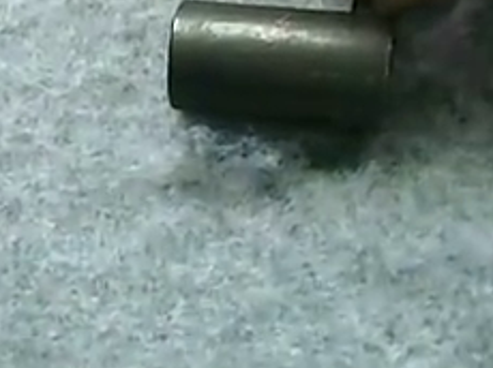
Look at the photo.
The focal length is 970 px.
Operator: I'm about to grab the sleeve at pixel (277, 63). How wide is it (centimeters)? Leave out the unit.
Robot: 1.7
Operator: What's the physical length of the sleeve at pixel (277, 63) (centimeters)? Leave out the unit.
Robot: 3.4
